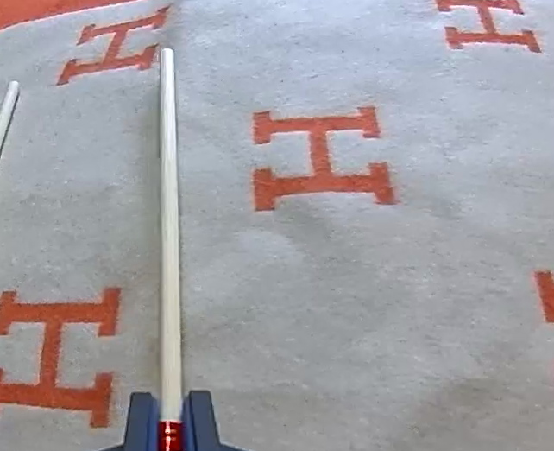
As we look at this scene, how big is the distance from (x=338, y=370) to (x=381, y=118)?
3.73 inches

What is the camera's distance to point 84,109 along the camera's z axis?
0.21 m

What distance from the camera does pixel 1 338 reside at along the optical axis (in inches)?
5.96

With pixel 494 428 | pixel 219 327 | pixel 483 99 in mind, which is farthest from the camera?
pixel 483 99

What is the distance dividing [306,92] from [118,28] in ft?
0.35

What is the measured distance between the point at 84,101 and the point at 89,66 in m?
0.03

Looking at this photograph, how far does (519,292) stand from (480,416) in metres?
0.04

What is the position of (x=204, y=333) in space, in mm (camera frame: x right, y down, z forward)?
(-20, 31, 148)

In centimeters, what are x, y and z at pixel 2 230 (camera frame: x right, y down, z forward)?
(-10.1, 0.1, 17.6)

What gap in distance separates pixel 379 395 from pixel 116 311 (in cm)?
8.1

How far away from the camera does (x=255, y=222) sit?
0.17 metres

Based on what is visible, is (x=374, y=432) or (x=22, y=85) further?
(x=22, y=85)

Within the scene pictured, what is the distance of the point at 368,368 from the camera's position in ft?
0.46

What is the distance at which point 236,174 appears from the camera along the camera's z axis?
0.589 feet

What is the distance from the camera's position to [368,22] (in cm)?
22.2

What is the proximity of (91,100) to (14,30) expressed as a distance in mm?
97

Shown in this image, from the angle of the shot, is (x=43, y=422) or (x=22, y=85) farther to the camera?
(x=22, y=85)

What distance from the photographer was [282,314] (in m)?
0.15

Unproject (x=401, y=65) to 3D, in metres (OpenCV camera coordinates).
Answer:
(0.053, -0.065, 0.205)

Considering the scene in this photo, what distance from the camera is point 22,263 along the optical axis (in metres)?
0.17

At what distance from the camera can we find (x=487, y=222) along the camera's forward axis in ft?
0.53

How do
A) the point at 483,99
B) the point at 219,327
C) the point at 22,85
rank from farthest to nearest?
the point at 22,85 → the point at 483,99 → the point at 219,327

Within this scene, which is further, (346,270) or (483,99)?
(483,99)
